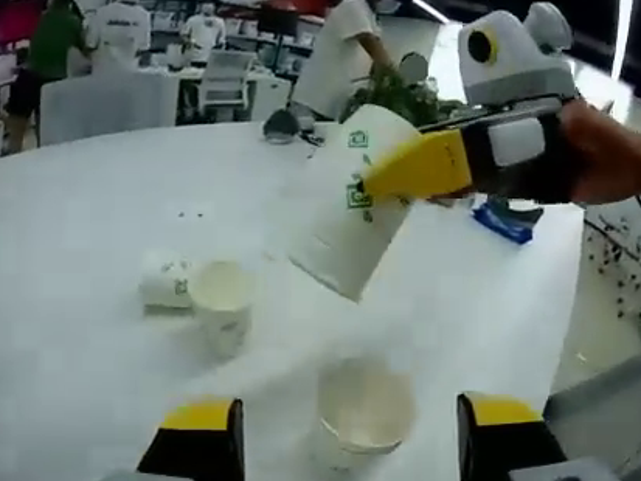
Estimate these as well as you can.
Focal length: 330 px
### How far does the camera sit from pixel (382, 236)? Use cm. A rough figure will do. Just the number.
16

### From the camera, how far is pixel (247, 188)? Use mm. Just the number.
688

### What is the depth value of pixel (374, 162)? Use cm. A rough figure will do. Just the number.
15

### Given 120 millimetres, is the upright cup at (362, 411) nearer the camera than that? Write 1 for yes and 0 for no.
0

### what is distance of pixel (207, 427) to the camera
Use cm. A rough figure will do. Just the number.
8

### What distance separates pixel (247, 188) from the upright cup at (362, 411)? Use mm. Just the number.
562

